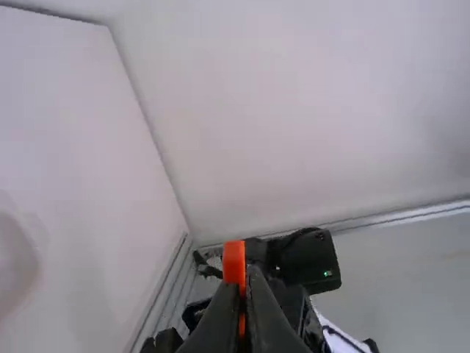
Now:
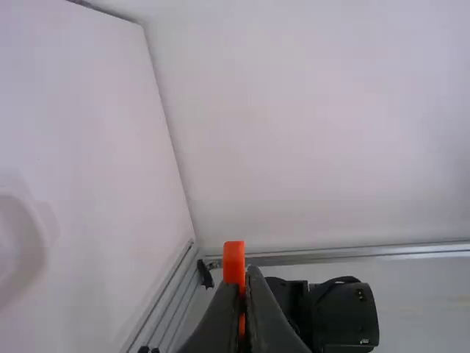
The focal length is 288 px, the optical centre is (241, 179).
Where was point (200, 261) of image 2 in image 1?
[195, 252]
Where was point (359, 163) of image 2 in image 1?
[337, 138]
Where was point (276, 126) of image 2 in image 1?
[253, 112]
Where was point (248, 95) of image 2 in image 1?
[222, 84]
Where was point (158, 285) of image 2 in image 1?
[157, 279]
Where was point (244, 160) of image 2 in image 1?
[227, 148]
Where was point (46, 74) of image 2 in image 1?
[14, 87]
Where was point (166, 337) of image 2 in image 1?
[171, 327]
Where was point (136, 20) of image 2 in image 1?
[99, 21]
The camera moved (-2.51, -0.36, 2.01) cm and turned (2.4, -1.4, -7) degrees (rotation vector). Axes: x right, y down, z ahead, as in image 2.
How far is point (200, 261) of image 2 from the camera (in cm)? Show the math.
Same point in image 1: (195, 252)
Lens distortion: small
Corrected for the turn = (195, 252) rotated by (-2.4, 1.4, 7) degrees = (192, 259)
Disparity in x = 192 - 200 = -8 px, too small to triangulate
Depth by eye ≈ 94.6 cm
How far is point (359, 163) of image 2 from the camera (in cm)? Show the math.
Same point in image 1: (337, 138)
Lens distortion: small
Corrected for the turn = (337, 138) rotated by (-2.4, 1.4, 7) degrees = (348, 162)
Disparity in x = 348 - 359 = -11 px
Pixels from centre = 348 - 241 = 107 px
Depth = (focal length × move right - pixels from centre × move ahead) / disparity = (288 × (-2.51) - 107 × 2.01) / (-11) = (-722.88 - 215.07) / (-11) = -937.95 / (-11) = 85.3 cm
